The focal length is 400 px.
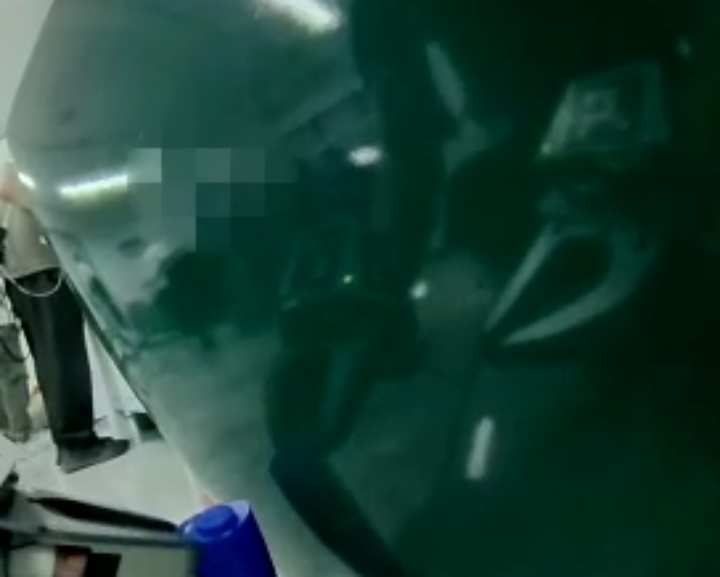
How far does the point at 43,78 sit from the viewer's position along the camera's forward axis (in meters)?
0.271

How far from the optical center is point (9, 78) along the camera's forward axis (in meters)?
2.357

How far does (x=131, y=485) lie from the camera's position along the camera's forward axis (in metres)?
0.820

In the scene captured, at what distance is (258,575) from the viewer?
184 millimetres

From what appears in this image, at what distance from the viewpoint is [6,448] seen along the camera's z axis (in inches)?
4.02

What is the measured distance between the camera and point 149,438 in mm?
1359

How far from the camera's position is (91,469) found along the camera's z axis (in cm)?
105.4

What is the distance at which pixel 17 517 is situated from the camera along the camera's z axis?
0.108 metres
